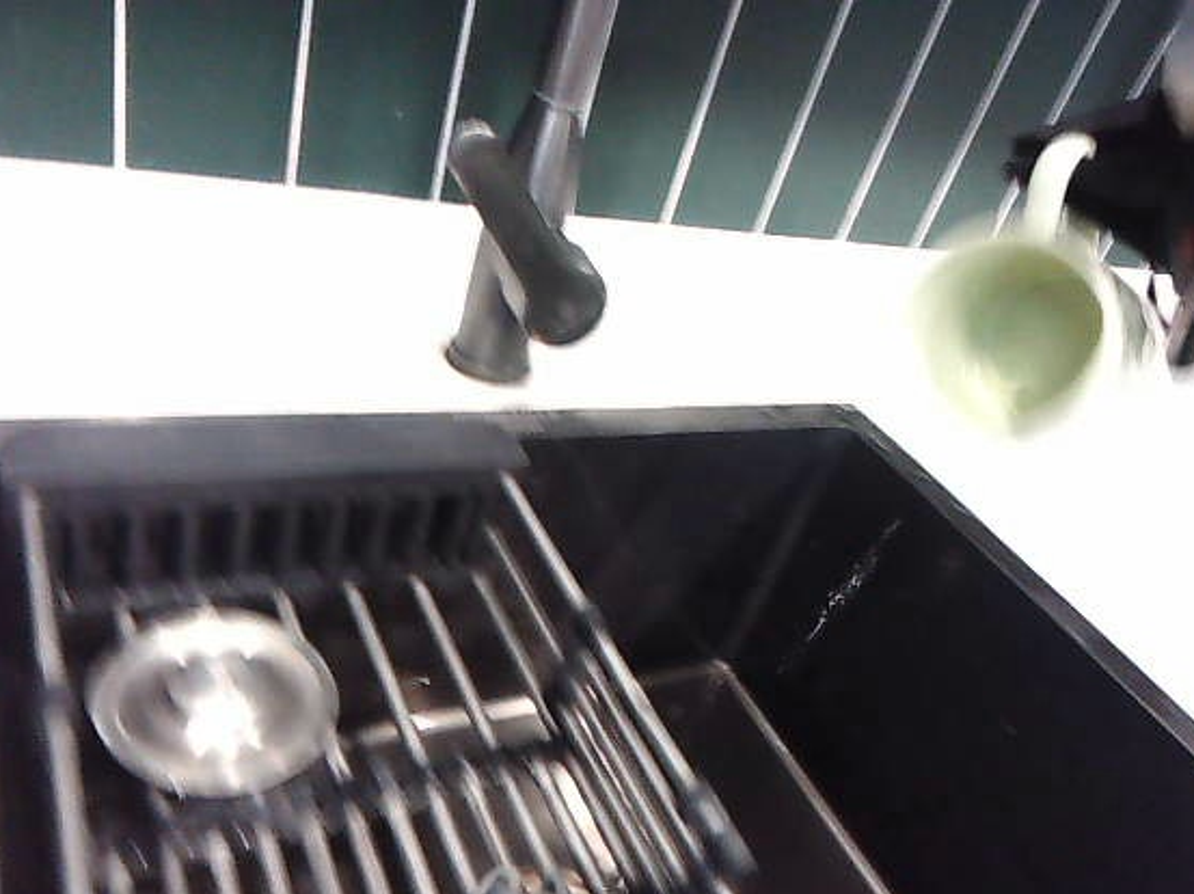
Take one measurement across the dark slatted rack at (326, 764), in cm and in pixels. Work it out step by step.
True span: about 19.9 cm
Opposite edges: (53, 772), (681, 755)
Apparent span = sqrt((681 - 53)^2 + (772 - 755)^2) = 628 px
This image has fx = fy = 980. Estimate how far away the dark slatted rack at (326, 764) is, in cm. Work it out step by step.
Distance = focal length * true span / apparent span = 980 * 19.9 / 628 = 31.1 cm
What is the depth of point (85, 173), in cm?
44.8
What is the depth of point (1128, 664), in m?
0.49
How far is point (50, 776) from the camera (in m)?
0.28
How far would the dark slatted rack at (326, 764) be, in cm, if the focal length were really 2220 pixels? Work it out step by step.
Distance = focal length * true span / apparent span = 2220 * 19.9 / 628 = 70.3 cm
